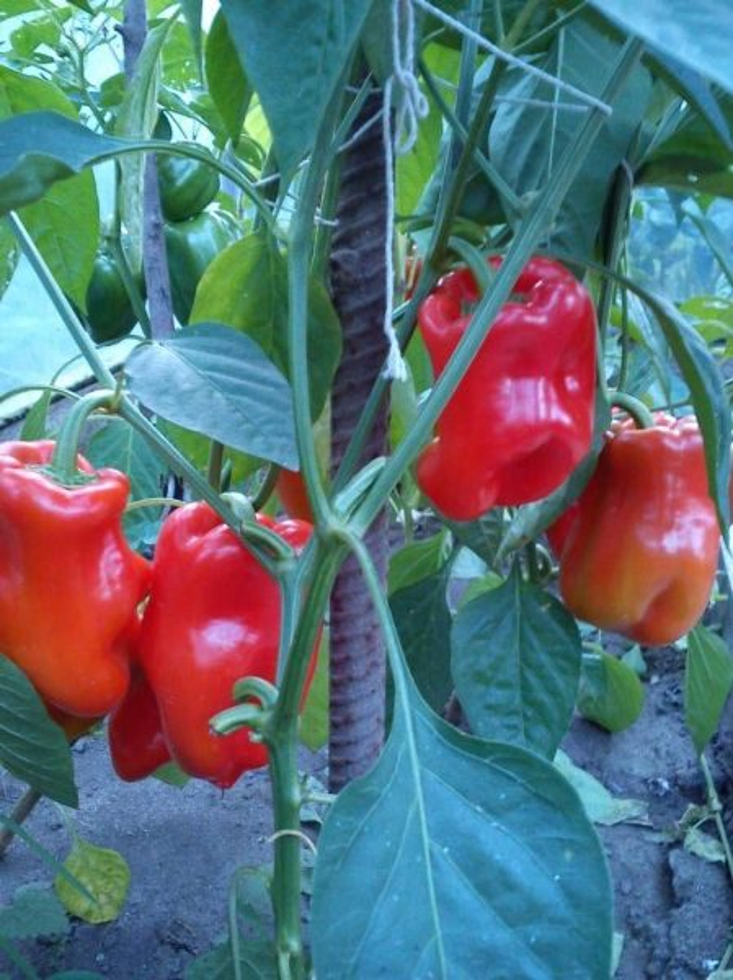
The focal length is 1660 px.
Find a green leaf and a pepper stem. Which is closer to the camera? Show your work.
Green leaf: pixel (457, 866), depth: about 49.4 cm
Pepper stem: pixel (74, 435), depth: about 58.8 cm
Comparison: 49.4 < 58.8
Closer: green leaf
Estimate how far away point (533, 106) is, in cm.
62.2
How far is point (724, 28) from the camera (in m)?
0.371
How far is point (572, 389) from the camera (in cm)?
60.9
